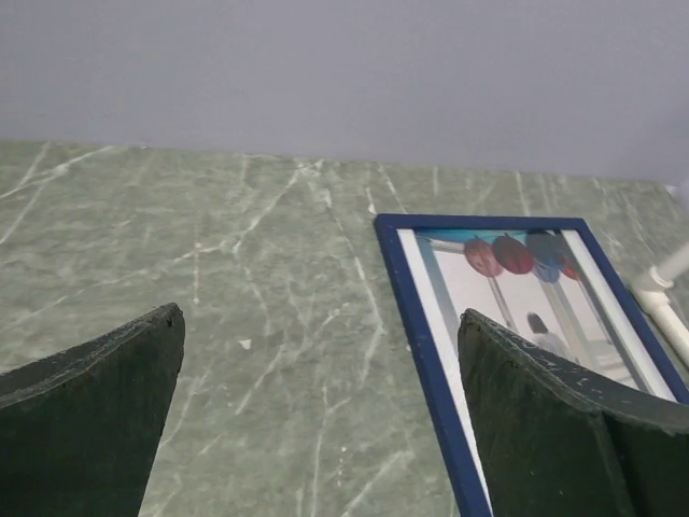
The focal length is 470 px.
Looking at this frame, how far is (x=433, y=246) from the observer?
59.2 cm

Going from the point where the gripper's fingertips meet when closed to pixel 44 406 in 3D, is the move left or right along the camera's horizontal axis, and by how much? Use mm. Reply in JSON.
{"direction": "left", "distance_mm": 43}

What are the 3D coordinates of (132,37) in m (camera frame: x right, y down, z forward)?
(-0.212, -0.222, 0.461)

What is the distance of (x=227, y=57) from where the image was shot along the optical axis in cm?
50.0

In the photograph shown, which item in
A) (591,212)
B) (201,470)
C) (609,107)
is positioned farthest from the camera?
(591,212)

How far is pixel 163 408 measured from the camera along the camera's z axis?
0.432 ft

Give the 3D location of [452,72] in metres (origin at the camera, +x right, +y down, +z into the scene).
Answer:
(0.133, -0.229, 0.575)

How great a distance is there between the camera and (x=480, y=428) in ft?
0.404

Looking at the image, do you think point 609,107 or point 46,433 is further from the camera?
point 609,107

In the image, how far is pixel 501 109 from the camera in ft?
2.097

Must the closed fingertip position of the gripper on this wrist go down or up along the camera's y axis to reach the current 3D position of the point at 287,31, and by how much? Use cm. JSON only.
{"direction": "up", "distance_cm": 25.8}

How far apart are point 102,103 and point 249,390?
13.98 inches

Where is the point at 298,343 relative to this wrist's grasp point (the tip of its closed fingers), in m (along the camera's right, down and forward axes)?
(-0.039, 0.067, 0.323)

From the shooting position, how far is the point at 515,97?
0.627 meters

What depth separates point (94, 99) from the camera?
1.662 ft

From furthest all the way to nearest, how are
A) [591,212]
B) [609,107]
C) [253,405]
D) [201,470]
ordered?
[591,212] > [609,107] > [253,405] > [201,470]

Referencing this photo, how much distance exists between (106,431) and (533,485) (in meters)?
0.089

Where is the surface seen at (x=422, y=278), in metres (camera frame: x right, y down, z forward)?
(0.093, 0.024, 0.554)

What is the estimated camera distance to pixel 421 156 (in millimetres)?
683

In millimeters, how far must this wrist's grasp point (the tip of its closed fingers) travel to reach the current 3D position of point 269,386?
313

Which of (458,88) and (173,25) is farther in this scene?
(458,88)

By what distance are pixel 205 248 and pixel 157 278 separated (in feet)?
0.200

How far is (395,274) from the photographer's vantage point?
546 millimetres

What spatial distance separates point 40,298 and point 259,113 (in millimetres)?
314

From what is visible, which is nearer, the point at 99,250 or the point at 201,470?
the point at 201,470

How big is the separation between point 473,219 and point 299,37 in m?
0.323

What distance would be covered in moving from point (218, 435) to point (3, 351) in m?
0.197
